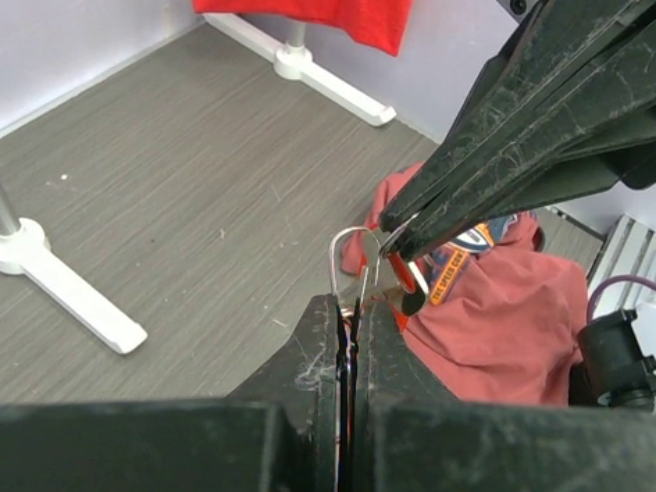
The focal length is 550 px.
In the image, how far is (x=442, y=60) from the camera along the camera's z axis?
774mm

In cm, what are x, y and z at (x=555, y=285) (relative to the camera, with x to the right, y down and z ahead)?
(25.5, 4.4, 59.7)

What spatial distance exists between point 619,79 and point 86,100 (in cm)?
78.2

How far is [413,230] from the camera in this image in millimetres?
124

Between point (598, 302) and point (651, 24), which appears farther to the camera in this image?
point (598, 302)

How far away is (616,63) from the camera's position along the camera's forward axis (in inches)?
4.10

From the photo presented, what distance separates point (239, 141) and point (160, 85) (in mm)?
156

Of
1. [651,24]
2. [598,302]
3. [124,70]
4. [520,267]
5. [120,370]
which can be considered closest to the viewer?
[651,24]

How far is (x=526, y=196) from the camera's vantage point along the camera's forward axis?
0.145 metres

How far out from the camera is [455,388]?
0.548 metres

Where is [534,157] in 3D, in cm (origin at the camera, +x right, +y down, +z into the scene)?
(4.4, -1.9, 11.2)

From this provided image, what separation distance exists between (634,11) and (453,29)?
2.261 ft

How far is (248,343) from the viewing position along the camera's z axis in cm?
58.6

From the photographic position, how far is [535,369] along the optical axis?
0.548m

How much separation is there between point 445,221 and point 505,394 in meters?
0.473

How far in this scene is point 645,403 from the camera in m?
0.465

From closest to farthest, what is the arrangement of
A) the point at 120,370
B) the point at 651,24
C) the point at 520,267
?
the point at 651,24, the point at 120,370, the point at 520,267

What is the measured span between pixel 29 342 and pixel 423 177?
21.83 inches

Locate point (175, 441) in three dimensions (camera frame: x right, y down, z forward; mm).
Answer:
(-9, 12, 34)

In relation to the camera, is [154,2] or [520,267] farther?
[154,2]

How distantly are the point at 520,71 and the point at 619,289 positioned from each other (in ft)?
2.159

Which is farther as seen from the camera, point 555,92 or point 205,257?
point 205,257

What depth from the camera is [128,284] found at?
60.9 cm
